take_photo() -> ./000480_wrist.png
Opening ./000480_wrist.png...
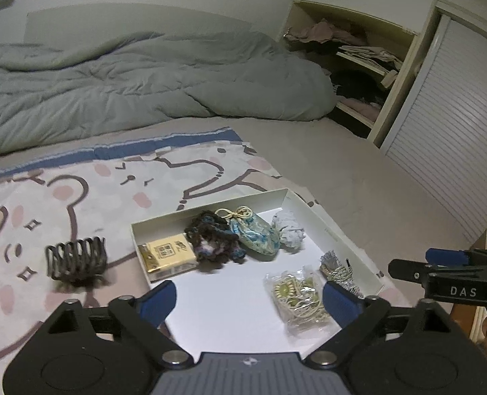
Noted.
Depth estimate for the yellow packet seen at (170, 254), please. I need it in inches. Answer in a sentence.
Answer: The yellow packet seen at (170, 254) is at a depth of 13.4 inches.
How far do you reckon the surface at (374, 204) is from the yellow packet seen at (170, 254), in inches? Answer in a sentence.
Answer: The surface at (374, 204) and the yellow packet seen at (170, 254) are 23.9 inches apart.
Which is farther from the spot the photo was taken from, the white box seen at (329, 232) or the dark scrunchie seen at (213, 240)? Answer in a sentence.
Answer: Between the white box seen at (329, 232) and the dark scrunchie seen at (213, 240), the more distant from the lens is the white box.
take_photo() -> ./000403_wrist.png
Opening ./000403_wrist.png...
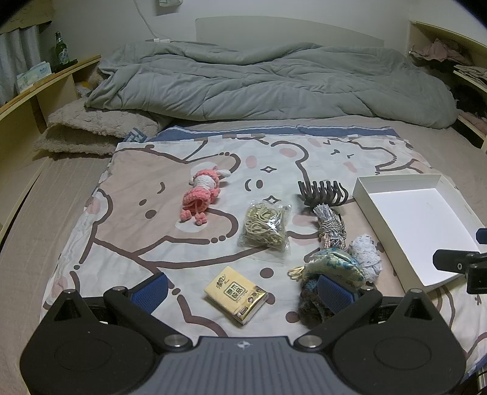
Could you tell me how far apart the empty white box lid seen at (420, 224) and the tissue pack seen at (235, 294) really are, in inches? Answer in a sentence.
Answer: A straight line from the empty white box lid seen at (420, 224) to the tissue pack seen at (235, 294) would be 16.7 inches long.
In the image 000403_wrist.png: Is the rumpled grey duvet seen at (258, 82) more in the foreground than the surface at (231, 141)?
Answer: No
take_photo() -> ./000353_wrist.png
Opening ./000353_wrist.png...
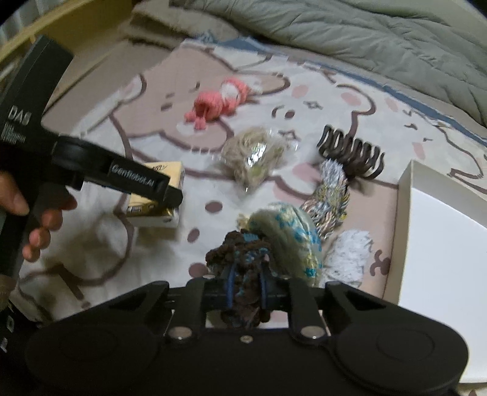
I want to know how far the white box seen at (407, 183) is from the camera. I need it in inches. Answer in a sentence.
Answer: The camera sees the white box seen at (407, 183) at a depth of 9.6 inches.
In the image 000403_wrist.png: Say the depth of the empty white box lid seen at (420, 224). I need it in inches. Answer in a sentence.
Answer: The camera is separated from the empty white box lid seen at (420, 224) by 15.3 inches.
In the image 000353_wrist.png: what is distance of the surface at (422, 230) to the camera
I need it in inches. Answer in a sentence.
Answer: The distance between the lens and the surface at (422, 230) is 9.7 inches.
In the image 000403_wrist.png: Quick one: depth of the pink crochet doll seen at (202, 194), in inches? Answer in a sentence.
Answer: From where the picture was taken, the pink crochet doll seen at (202, 194) is about 16.1 inches away.
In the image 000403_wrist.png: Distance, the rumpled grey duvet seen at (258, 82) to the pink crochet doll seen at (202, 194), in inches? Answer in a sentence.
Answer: The real-world distance between the rumpled grey duvet seen at (258, 82) and the pink crochet doll seen at (202, 194) is approximately 24.4 inches.
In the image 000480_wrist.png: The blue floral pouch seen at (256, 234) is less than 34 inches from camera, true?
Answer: Yes
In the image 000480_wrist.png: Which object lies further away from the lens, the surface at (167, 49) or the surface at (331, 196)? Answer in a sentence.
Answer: Comparing the surface at (167, 49) with the surface at (331, 196), the object at greater depth is the surface at (167, 49).
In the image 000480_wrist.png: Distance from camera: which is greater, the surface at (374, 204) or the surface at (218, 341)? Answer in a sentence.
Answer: Seen from the camera, of the surface at (374, 204) and the surface at (218, 341) the further one is the surface at (374, 204).
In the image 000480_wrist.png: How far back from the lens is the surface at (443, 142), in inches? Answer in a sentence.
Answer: The depth of the surface at (443, 142) is 31.6 inches.
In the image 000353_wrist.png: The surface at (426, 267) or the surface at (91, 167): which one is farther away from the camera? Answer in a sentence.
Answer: For the surface at (426, 267) versus the surface at (91, 167), the deeper object is the surface at (426, 267).
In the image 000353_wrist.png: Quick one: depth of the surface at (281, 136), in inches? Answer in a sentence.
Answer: The surface at (281, 136) sits 13.3 inches from the camera.
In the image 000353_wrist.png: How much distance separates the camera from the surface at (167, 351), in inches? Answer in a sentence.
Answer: Measured from the camera, the surface at (167, 351) is 1.8 inches away.
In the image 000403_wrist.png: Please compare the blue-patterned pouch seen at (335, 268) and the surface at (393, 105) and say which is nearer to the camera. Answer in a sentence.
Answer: Of the surface at (393, 105) and the blue-patterned pouch seen at (335, 268), the one nearer the lens is the blue-patterned pouch seen at (335, 268).
